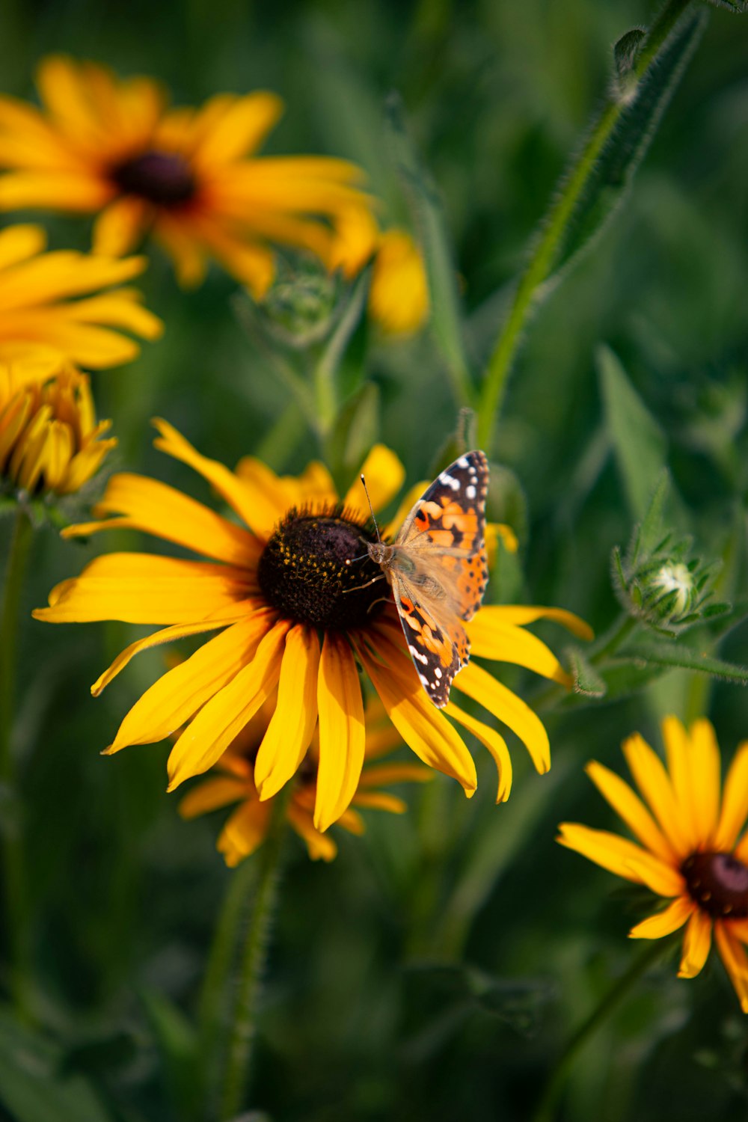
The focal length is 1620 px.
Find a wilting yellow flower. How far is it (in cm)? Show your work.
Pixel: (291, 627)
Opposite edges: (71, 529), (546, 744)
Size in pixels = √((546 - 71)² + (744 - 529)²) = 521 px
Physical size ≈ 9.6 cm
Depth = focal length · physical size / size in pixels = 1620 · 9.6 / 521 = 29.9 cm
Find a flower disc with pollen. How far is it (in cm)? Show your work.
Pixel: (321, 572)
Opposite edges: (271, 536), (378, 614)
Size in pixels = √((378 - 271)² + (614 - 536)²) = 132 px
Physical size ≈ 2.4 cm
Depth = focal length · physical size / size in pixels = 1620 · 2.4 / 132 = 29.5 cm
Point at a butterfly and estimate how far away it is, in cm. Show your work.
Pixel: (440, 570)
Opposite edges: (431, 700), (461, 455)
Size in pixels = √((461 - 431)² + (700 - 455)²) = 247 px
Physical size ≈ 4.4 cm
Depth = focal length · physical size / size in pixels = 1620 · 4.4 / 247 = 28.9 cm
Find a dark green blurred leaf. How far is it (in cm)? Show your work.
Pixel: (431, 250)
Opposite edges: (393, 93), (467, 403)
Size in pixels = √((467 - 393)² + (403 - 93)²) = 319 px
Physical size ≈ 6.6 cm
Depth = focal length · physical size / size in pixels = 1620 · 6.6 / 319 = 33.5 cm
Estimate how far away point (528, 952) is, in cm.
40.0
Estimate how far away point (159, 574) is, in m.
0.305
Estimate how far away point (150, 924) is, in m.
0.417
